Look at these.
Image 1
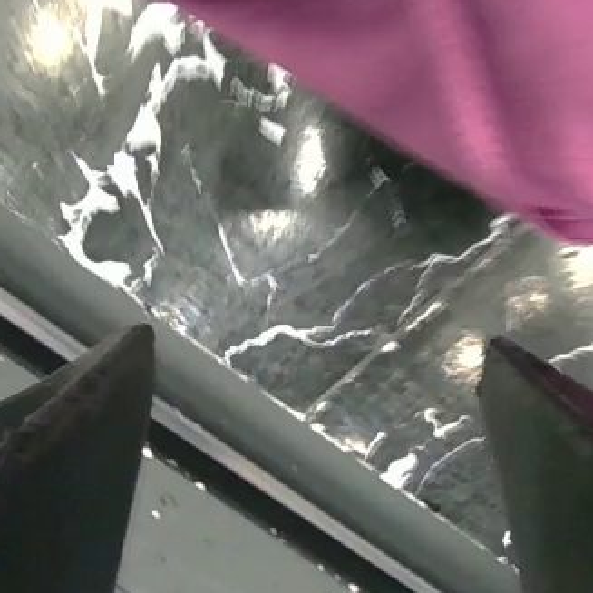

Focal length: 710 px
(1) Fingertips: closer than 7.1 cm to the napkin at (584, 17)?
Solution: no
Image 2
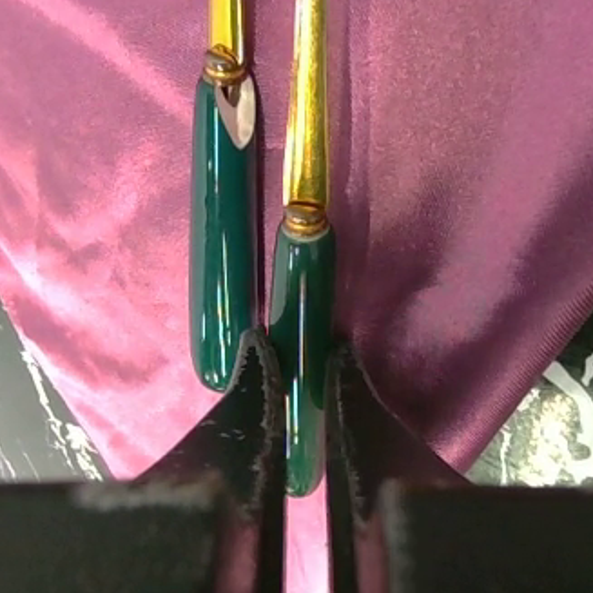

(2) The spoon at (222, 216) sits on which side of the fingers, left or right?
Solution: left
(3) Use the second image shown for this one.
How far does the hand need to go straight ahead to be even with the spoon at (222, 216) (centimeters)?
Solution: approx. 1.3 cm
